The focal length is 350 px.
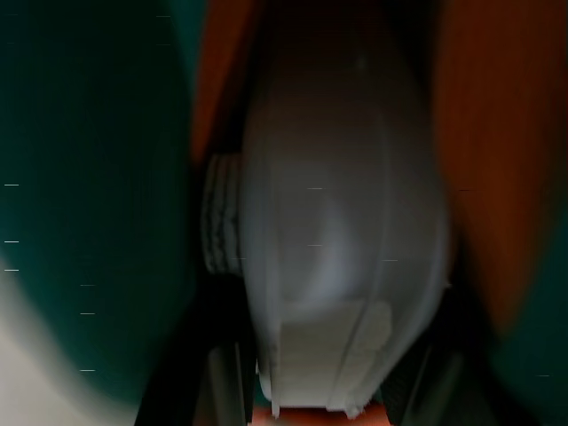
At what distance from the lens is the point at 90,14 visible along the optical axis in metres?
0.064

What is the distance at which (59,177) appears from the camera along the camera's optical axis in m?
0.068

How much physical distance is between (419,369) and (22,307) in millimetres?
83

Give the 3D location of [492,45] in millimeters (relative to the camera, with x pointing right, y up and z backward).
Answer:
(37, 30, -61)

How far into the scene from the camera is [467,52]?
6.4cm

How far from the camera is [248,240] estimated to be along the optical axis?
58 mm

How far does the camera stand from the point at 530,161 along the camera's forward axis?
6.3 cm

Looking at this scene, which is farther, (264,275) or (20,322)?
(20,322)

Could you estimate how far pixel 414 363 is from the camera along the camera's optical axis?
0.061 m

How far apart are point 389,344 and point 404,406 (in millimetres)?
14

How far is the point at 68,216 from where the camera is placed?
0.071 m

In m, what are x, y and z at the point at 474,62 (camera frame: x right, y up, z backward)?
(0.035, 0.028, -0.064)

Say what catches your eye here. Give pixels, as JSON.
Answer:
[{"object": "white box", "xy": [342, 240]}]

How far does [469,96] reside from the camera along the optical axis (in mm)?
65

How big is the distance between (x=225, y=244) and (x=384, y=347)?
0.112ft

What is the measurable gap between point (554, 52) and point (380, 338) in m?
0.055
